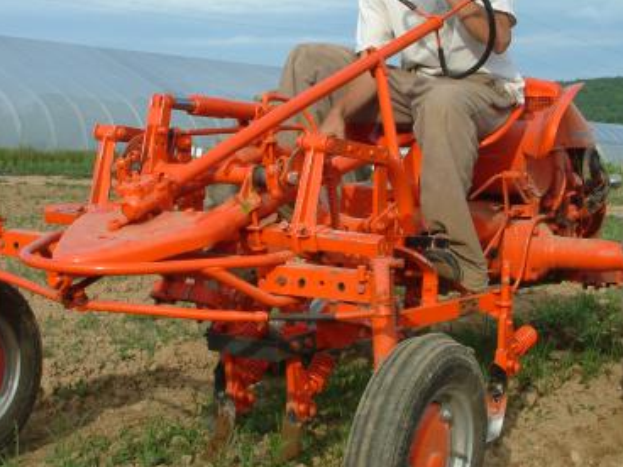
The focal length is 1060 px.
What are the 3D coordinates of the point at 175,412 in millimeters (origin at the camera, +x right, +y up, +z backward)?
(-599, -787, -4764)

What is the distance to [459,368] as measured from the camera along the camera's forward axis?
3.25 meters

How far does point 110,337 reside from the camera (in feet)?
19.7

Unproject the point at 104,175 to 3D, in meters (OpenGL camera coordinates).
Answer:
(-0.75, 0.21, -3.91)

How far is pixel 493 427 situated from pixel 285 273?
3.26 feet

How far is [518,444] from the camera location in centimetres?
432

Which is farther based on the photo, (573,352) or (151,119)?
(573,352)

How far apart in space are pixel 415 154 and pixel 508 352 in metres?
0.93

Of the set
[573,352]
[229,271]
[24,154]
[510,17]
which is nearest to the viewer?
[229,271]

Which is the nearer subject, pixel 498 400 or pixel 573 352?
pixel 498 400

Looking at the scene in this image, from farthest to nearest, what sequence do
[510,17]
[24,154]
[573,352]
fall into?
[24,154]
[573,352]
[510,17]

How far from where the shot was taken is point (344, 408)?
4.66m

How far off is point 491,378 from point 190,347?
7.79 ft

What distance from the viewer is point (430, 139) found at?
4020 mm

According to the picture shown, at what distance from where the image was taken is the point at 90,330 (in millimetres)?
6205

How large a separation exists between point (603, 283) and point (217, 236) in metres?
2.12

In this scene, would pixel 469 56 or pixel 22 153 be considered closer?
pixel 469 56

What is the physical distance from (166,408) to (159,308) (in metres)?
1.66

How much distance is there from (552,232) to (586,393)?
789mm

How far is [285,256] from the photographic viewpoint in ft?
11.2

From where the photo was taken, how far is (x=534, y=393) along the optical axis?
196 inches

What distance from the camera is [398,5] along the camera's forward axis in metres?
4.69

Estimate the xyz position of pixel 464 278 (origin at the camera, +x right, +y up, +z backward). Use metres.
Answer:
(0.58, -0.17, -3.99)
